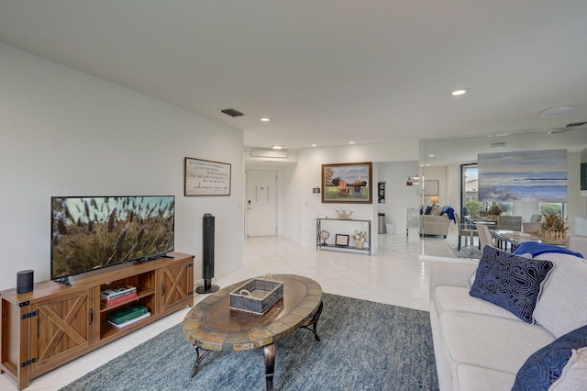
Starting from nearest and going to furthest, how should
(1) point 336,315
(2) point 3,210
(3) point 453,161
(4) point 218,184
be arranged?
(2) point 3,210 < (1) point 336,315 < (4) point 218,184 < (3) point 453,161

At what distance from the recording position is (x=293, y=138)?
17.2 feet

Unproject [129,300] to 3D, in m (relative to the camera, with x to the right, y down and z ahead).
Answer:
(-1.53, 0.98, 2.45)

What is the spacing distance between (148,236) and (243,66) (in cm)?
197

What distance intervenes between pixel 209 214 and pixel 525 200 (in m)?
5.55

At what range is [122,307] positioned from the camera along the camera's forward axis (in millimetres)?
2605

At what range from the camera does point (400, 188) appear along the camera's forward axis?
27.7 feet

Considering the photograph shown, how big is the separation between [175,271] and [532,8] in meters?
3.58

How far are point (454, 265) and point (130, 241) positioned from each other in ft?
10.2

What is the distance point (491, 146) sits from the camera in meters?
5.04

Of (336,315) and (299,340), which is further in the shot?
(336,315)

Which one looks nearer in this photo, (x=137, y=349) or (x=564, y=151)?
(x=137, y=349)

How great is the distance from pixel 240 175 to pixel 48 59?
281cm

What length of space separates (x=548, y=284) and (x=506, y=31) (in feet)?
5.63

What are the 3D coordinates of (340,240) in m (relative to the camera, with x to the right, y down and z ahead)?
(1.13, 1.06, 6.23)

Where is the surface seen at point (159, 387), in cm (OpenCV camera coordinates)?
(-91, 130, 178)

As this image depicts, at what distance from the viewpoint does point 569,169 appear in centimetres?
464

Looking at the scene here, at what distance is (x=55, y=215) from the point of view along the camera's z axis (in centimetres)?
204

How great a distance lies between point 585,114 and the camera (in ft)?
12.1

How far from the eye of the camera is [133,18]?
66.4 inches

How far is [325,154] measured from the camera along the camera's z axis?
6.43 meters

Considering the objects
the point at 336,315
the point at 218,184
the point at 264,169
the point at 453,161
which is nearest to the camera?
the point at 336,315
